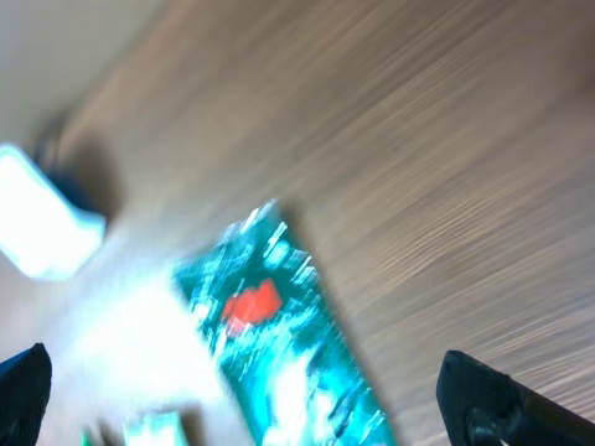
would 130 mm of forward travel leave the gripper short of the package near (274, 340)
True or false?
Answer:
true
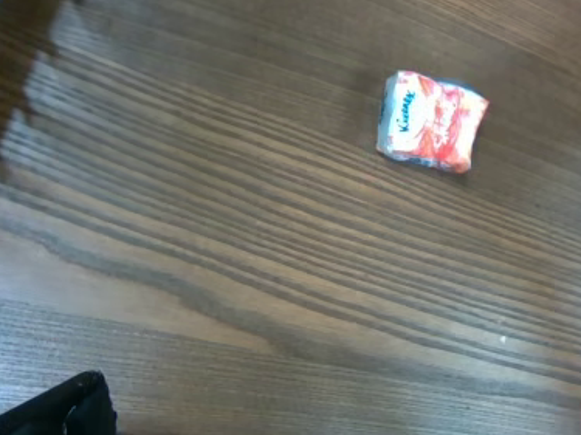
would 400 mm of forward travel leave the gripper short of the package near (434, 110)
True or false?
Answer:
false
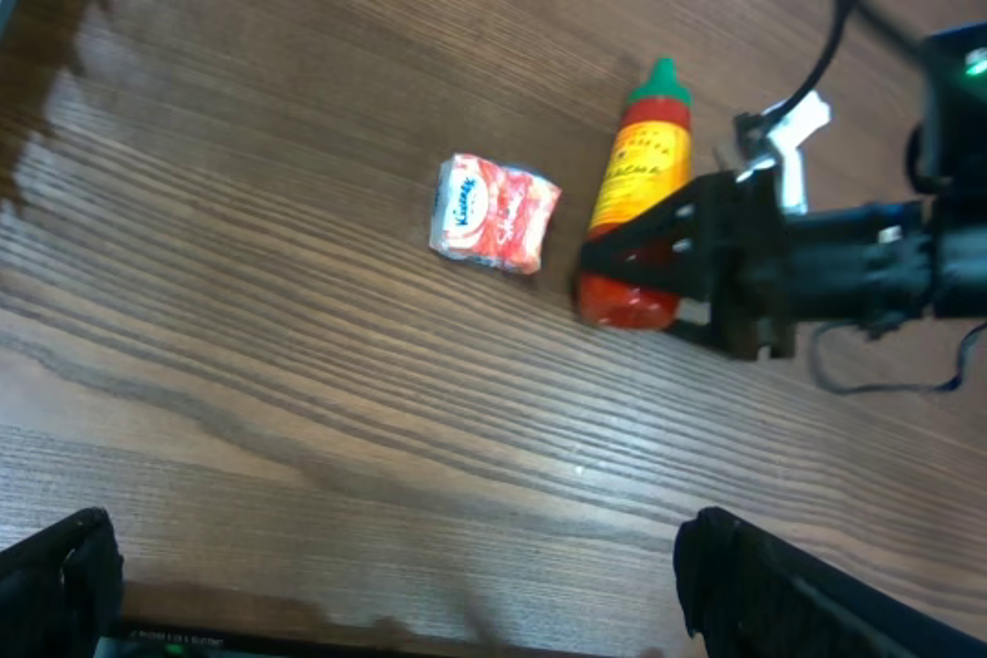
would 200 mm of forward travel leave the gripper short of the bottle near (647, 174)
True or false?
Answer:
true
